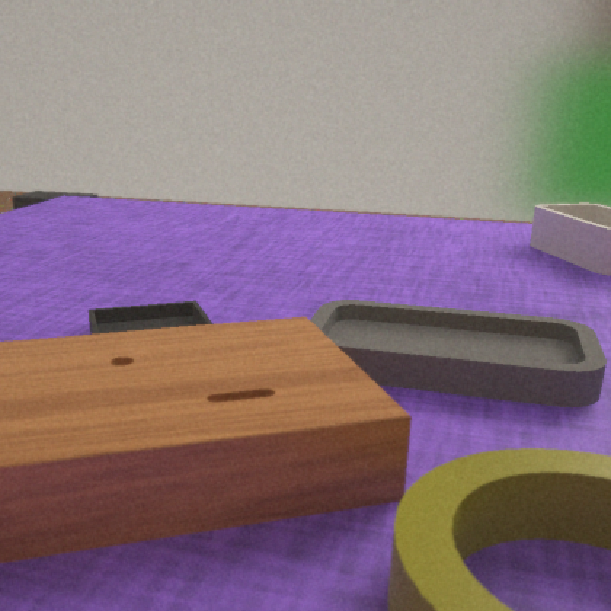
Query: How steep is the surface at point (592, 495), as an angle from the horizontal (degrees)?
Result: 90
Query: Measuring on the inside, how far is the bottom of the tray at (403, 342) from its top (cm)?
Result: 0.9
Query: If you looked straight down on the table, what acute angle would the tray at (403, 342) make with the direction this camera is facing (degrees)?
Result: 77
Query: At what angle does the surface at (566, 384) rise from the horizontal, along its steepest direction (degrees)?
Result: 90
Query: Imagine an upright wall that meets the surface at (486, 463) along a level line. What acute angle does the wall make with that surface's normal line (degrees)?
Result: 0
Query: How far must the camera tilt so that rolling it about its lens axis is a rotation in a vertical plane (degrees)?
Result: 18
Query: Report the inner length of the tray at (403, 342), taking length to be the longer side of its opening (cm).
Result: 12.1
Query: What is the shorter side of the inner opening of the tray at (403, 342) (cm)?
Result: 5.8
